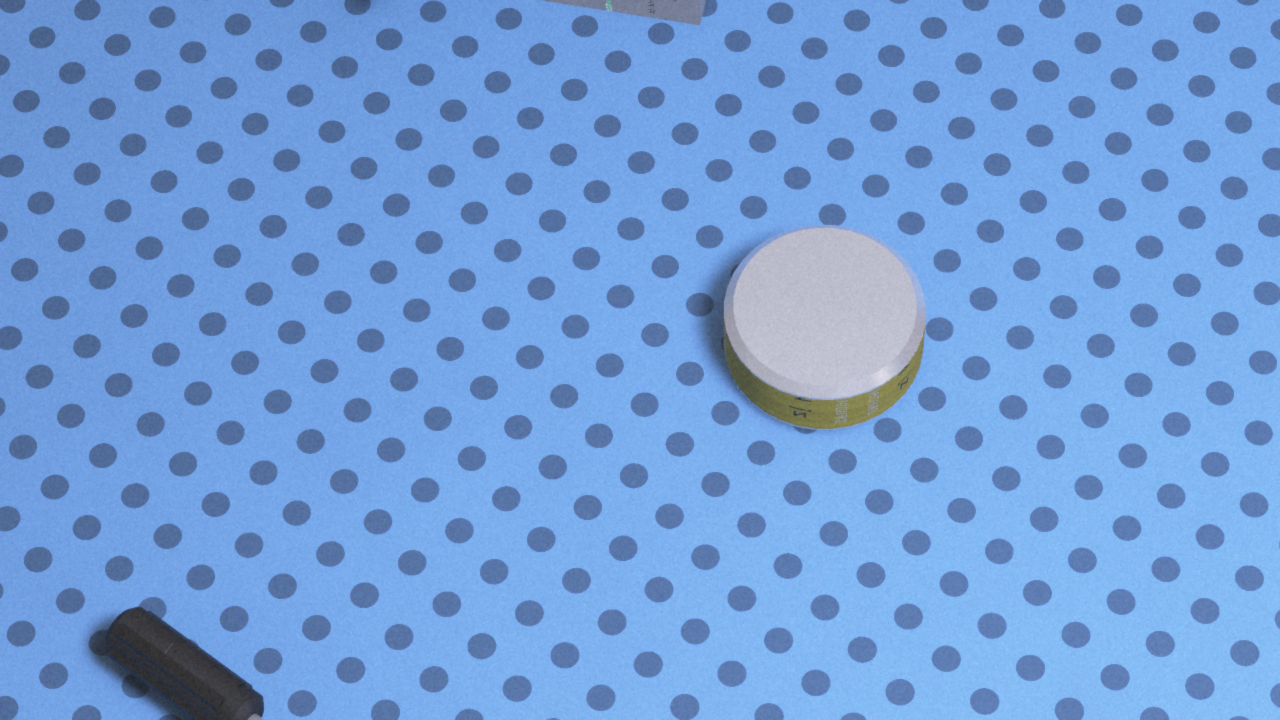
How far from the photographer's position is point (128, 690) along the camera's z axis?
1.655 meters

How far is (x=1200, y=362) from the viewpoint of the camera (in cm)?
172.2

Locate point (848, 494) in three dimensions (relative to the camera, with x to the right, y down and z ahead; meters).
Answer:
(0.087, 0.056, 1.694)

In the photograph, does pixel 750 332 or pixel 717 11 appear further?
pixel 717 11

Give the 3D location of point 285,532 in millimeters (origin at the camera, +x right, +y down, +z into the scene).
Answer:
(-148, 72, 1690)

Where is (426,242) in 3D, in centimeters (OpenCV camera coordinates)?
(-9.3, -5.1, 176.0)

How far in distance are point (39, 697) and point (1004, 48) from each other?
1.689 feet

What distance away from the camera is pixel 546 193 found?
177.1cm

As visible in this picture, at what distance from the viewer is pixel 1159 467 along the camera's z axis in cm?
169.7

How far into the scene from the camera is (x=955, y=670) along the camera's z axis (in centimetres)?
165.3

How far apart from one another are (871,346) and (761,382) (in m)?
0.048

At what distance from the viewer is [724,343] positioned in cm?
171.7

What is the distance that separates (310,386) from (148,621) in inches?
5.42

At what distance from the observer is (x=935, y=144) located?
1780 millimetres

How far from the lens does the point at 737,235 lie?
175.8 centimetres

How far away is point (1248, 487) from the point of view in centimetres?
169.2

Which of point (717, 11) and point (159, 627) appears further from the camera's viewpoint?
point (717, 11)

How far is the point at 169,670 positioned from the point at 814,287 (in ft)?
1.029

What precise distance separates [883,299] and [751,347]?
2.37 inches

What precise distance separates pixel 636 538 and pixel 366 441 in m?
0.123
